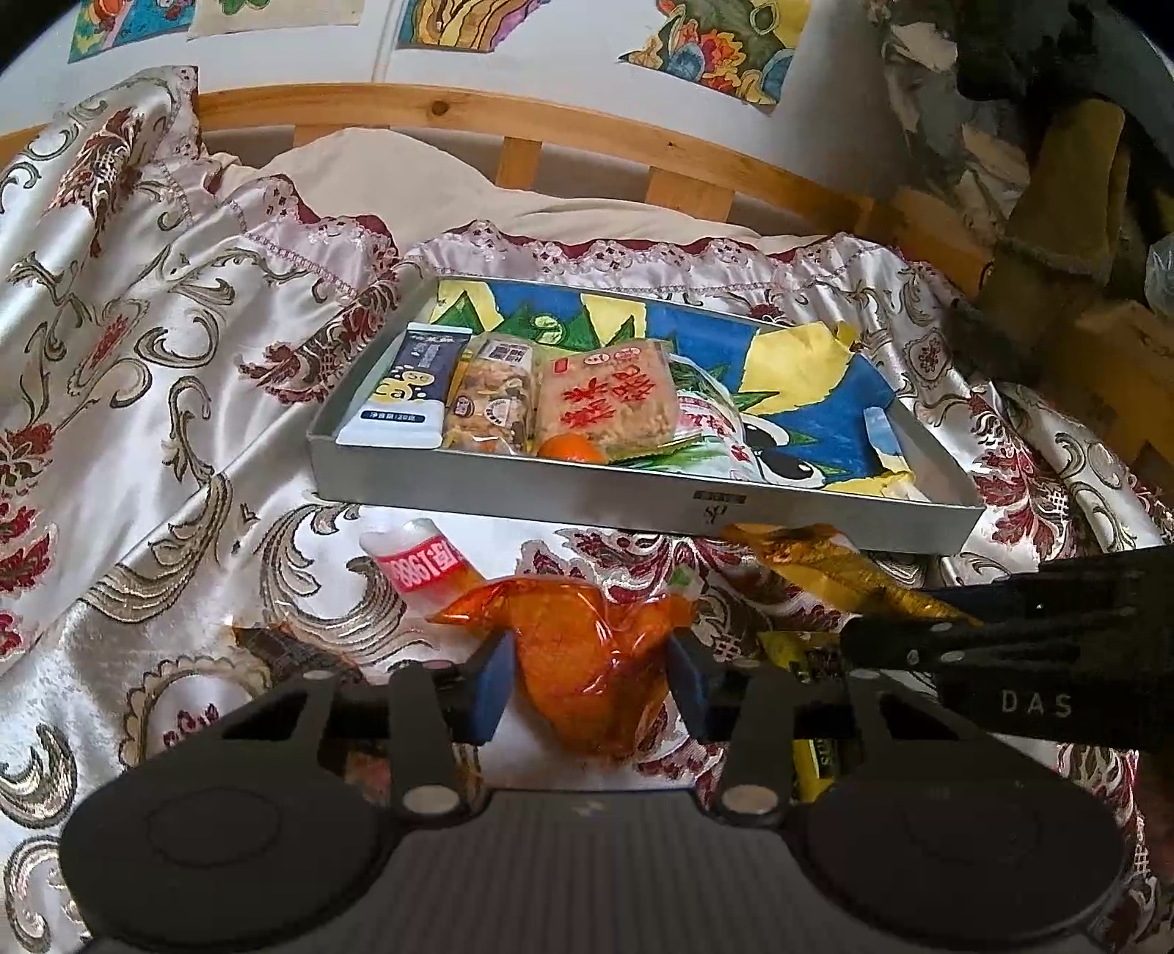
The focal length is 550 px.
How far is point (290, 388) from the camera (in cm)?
27.0
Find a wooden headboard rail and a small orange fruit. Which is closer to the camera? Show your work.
Wooden headboard rail: pixel (695, 177), depth ≈ 59.7 cm
Small orange fruit: pixel (577, 448), depth ≈ 24.3 cm
Comparison: 24.3 < 59.7
Answer: small orange fruit
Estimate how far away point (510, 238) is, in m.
0.486
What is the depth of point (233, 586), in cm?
17.2
